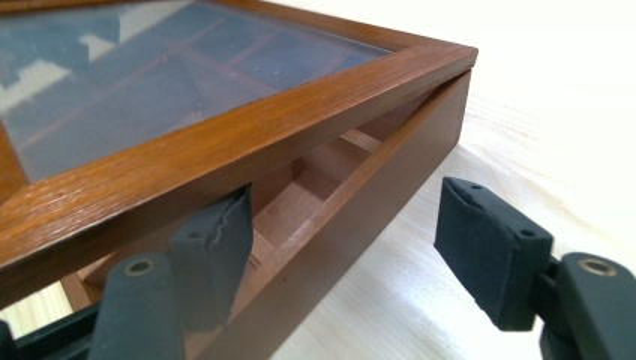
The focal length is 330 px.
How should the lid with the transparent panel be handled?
Hold it by its frame and move it gently, avoiding pressure on the transparent panel.
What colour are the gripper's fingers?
Black or dark grey
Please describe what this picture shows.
A robotic gripper is positioned at a brown wooden box with compartments and a partly open, glass-panelled lid, resting on a pale wood-grain surface.
Which would the camera see as farther away: the lid seen at (225, 141) or the spot seen at (360, 218)?
the spot seen at (360, 218)
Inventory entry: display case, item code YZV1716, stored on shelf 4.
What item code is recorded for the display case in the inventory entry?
The recorded item code is YZV1716.
